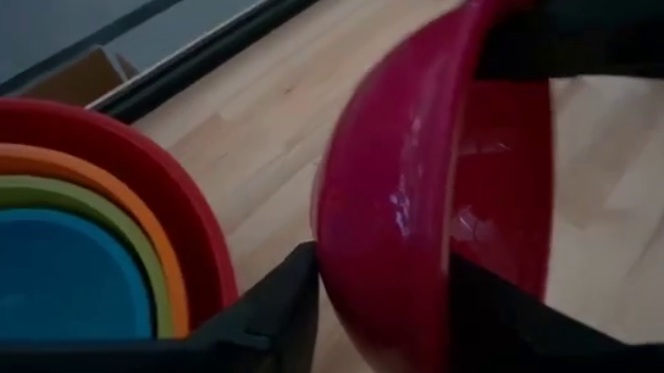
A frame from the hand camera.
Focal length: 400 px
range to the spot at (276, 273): 86 millimeters.
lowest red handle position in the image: Not visible.
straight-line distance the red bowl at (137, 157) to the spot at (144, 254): 53 millimeters.
